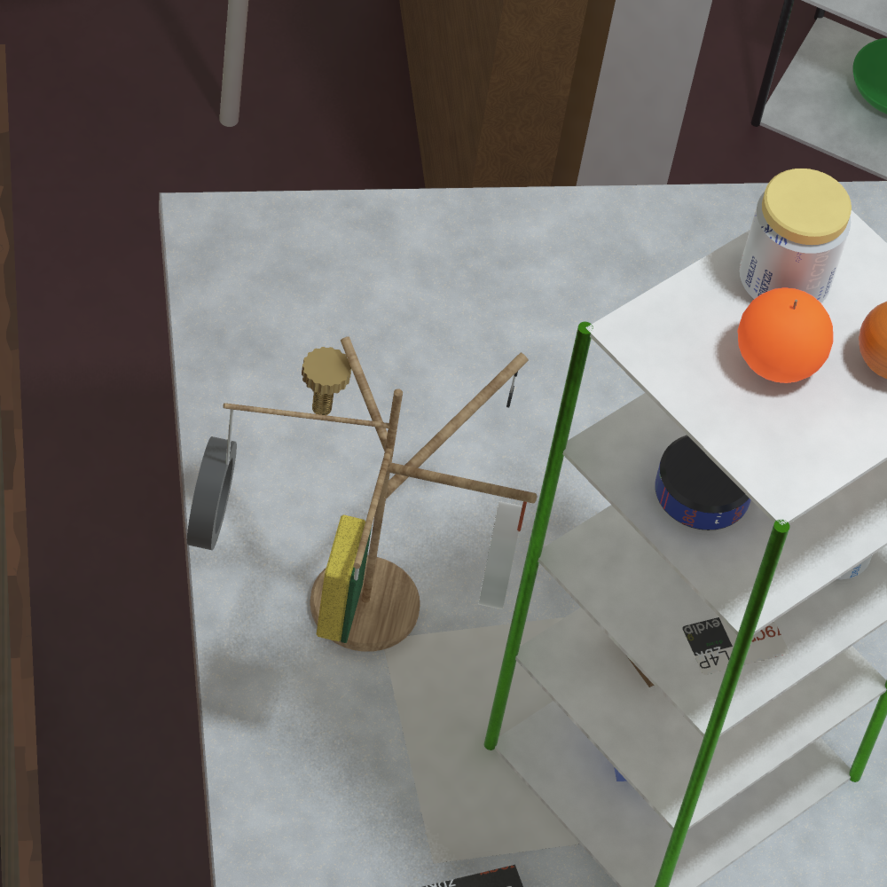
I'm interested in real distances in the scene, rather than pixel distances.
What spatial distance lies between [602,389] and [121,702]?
3.104ft

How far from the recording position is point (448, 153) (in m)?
4.565

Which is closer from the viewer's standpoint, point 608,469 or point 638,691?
point 608,469

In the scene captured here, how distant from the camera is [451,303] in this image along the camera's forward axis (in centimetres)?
365.2

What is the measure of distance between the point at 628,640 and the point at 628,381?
2.167 ft

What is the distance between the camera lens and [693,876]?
325.6 centimetres

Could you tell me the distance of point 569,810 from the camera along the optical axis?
3285mm

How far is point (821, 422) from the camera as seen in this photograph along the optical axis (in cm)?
274.1

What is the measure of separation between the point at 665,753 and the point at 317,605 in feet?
1.445

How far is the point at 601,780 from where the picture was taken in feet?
10.857

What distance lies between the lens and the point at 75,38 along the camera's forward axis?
16.051 feet

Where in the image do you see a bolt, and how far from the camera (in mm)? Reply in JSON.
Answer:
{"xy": [325, 376], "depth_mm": 3200}

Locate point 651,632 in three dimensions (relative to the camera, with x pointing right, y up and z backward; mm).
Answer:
(189, -172, -3010)

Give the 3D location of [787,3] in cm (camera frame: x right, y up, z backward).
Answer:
(49.0, 62.7, -472.0)

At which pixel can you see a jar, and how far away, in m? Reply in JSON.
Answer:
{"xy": [796, 234], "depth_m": 2.723}

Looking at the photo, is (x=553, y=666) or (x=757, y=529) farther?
(x=553, y=666)

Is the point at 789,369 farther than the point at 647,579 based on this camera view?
No

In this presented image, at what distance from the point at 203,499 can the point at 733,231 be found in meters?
0.870

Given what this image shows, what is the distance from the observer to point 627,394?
3.604 meters
